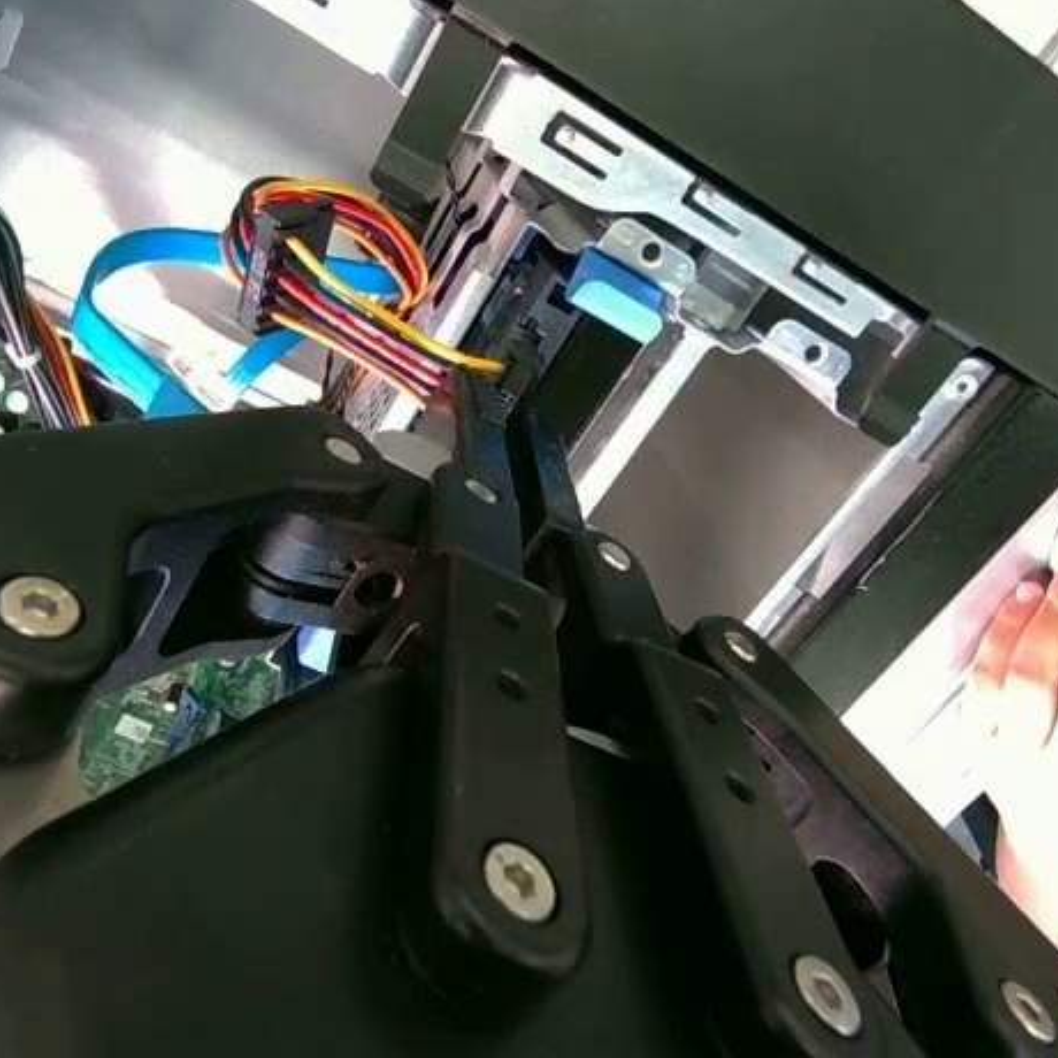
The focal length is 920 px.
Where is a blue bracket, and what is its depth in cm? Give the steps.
Position in the image: (624, 300)
Edges: (574, 271), (663, 324)
Apparent size = √((663 - 574)² + (324 - 271)²) = 104 px
True size ≈ 1.7 cm
Depth = focal length · true size / apparent size = 920 · 1.7 / 104 = 15.0 cm
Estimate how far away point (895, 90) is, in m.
0.128
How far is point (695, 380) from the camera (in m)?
0.288
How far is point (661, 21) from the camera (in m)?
0.123
